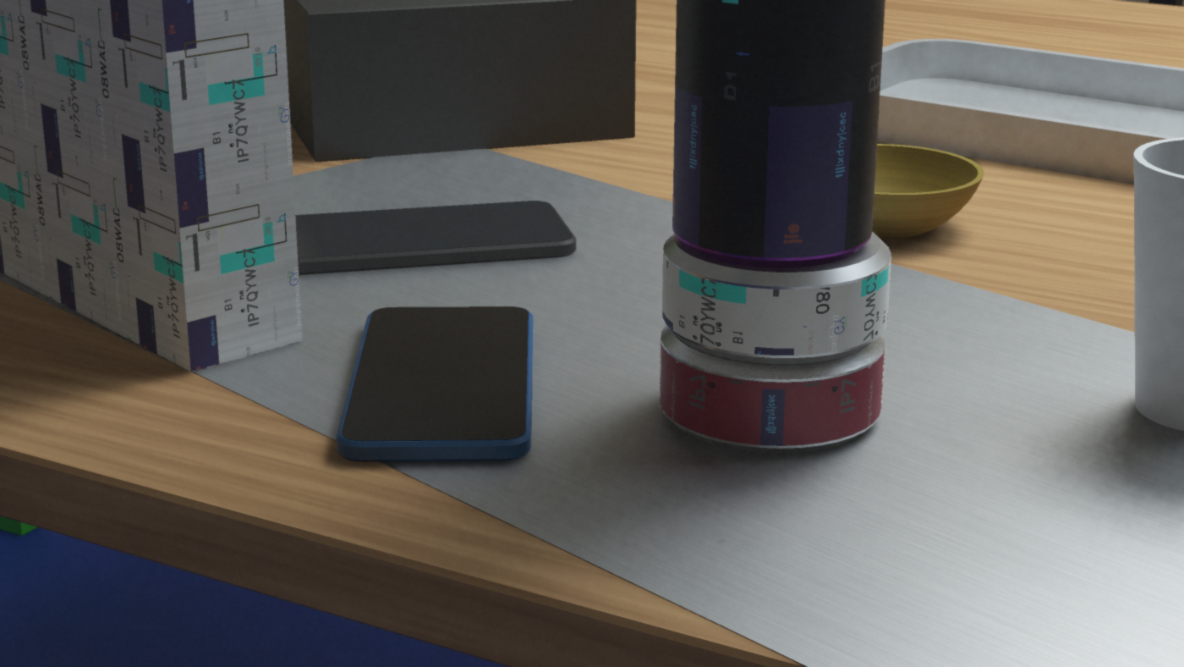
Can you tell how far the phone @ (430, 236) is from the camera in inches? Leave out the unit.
35.9
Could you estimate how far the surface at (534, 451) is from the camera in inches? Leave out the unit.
27.3
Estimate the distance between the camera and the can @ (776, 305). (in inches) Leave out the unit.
26.3
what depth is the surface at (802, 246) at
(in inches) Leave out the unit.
26.2
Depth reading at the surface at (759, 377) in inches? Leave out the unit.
26.7
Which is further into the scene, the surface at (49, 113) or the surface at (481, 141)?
surface at (481, 141)
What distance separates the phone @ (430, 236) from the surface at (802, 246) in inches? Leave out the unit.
11.4
